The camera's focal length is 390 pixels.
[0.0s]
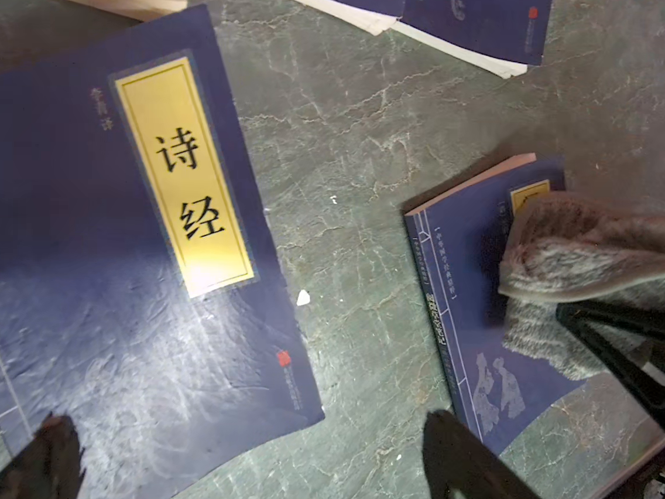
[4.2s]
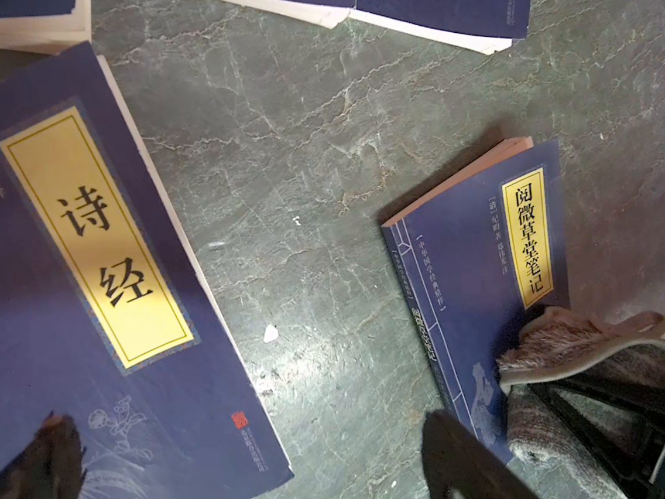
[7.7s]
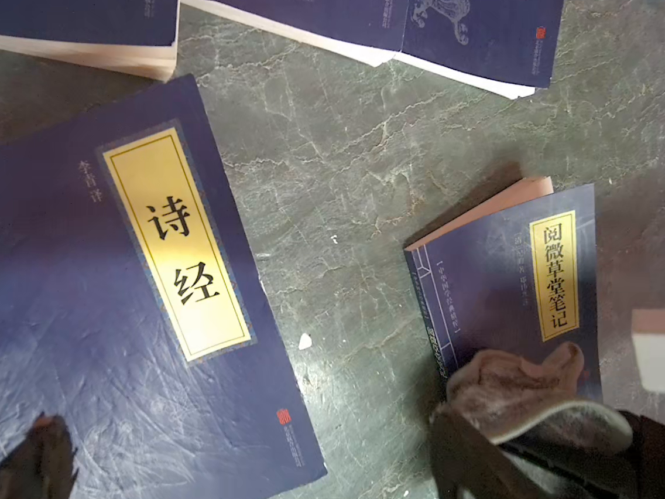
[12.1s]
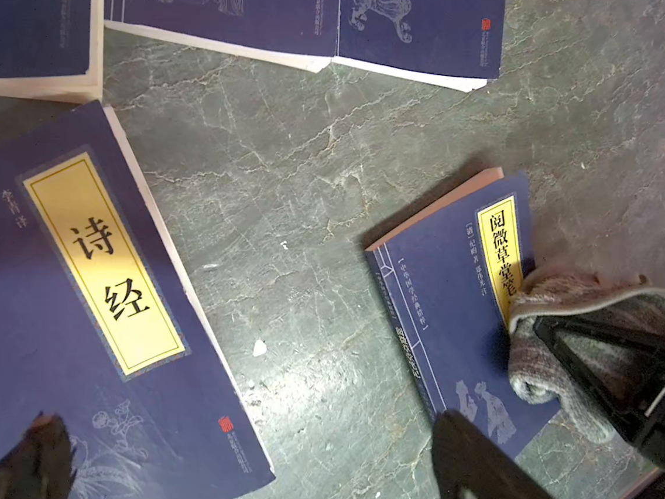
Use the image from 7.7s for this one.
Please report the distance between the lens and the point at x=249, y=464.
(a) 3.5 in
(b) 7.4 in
b
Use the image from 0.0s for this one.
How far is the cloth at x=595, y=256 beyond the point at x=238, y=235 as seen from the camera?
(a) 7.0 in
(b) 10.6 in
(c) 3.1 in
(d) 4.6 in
d
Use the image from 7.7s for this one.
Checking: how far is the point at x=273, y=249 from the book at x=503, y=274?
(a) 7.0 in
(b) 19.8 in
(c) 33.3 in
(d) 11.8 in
a
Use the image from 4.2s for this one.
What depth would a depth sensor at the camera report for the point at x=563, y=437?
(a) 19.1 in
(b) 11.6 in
b
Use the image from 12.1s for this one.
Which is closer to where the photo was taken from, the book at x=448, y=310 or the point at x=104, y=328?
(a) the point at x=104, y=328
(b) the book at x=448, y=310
a
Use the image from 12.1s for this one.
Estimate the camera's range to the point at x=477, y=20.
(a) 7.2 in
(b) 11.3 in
b
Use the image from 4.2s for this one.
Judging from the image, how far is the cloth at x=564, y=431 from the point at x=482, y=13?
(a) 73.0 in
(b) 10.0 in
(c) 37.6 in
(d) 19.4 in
b
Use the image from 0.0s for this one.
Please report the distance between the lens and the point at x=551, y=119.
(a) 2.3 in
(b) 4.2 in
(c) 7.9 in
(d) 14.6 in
d
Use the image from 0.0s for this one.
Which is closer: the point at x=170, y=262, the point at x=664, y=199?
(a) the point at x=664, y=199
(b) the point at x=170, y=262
b
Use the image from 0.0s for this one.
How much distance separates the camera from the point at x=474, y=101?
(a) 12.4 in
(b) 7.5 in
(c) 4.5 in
a
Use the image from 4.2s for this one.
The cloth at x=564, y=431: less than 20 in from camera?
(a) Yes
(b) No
a
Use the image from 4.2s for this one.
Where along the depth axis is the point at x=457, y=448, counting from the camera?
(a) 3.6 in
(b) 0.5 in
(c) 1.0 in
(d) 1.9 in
a
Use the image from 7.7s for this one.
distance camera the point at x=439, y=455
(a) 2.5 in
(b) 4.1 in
b
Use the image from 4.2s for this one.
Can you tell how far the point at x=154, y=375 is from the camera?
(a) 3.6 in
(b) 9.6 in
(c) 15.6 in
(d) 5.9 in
d
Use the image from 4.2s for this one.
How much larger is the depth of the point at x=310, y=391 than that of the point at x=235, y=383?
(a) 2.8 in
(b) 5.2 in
a
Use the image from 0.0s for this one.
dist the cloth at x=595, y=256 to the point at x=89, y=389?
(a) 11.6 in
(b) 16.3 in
a
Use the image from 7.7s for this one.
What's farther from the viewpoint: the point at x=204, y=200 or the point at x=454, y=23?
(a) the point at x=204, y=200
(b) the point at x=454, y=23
b
